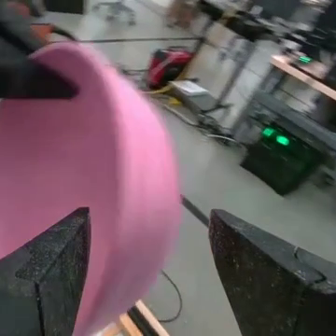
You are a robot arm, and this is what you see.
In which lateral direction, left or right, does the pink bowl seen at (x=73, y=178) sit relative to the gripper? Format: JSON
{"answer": "left"}
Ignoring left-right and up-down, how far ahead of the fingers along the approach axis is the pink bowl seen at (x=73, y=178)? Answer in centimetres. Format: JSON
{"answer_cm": 10.3}
